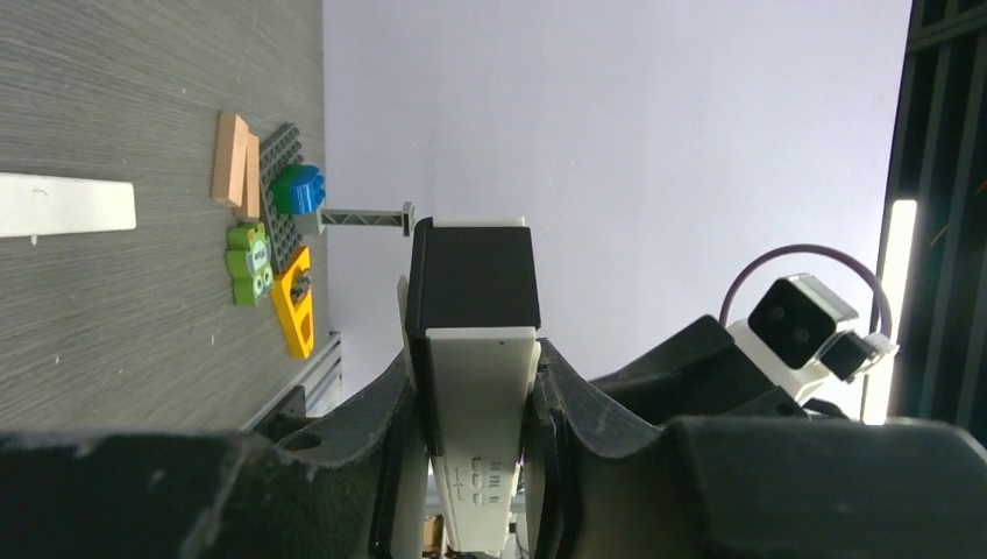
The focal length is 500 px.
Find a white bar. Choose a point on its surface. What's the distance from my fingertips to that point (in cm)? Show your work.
Where the fingertips would meet: pixel (482, 343), depth: about 14.9 cm
White bar: pixel (52, 204), depth: about 25.0 cm
Forward = object depth - fingertip depth = 25.0 - 14.9 = 10.1 cm
Right of the fingertips: about -21.8 cm
Down from the fingertips: about -5.7 cm
Distance = sqrt(forward^2 + right^2 + down^2) = sqrt(10.1^2 + (-21.8)^2 + (-5.7)^2) = 24.7 cm
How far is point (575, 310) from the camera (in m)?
0.83
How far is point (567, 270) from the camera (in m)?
0.82
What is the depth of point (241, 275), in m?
0.44
